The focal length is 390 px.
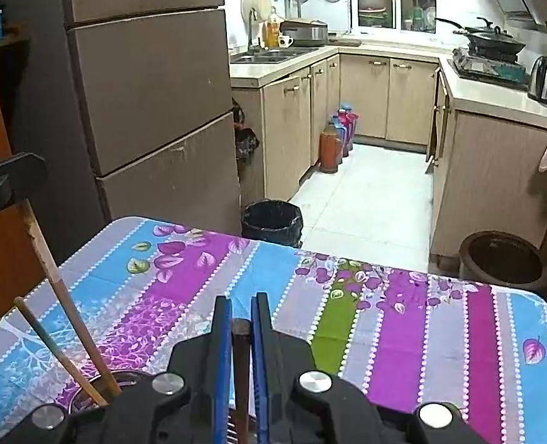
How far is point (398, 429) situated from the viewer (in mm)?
71

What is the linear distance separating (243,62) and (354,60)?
3.608ft

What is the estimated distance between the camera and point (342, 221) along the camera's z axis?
81.15 inches

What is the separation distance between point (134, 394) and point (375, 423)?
0.05 m

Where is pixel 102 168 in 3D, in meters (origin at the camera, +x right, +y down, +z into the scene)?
(-0.380, -0.120, 0.800)

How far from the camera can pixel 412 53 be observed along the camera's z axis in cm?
250.3

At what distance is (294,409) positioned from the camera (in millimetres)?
75

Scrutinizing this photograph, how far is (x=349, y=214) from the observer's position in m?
2.13

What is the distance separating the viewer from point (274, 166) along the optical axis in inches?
73.89

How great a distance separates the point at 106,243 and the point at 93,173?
26.4 cm

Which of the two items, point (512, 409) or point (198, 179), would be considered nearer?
point (512, 409)

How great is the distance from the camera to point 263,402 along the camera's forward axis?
7.8 centimetres

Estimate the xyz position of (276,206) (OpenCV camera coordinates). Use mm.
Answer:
(13, -70, 1715)

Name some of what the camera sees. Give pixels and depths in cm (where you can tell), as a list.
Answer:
- clay jar (500, 255): 138.5 cm
- tall fridge (145, 21): 78.8 cm
- striped floral cloth (396, 321): 47.3 cm
- dark chopstick (242, 404)
- black bin (270, 222)
- brown chopstick (56, 284)

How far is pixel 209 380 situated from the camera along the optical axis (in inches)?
3.24

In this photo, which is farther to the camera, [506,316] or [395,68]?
[395,68]

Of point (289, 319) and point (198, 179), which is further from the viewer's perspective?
point (198, 179)

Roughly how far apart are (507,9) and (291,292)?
2.35 meters
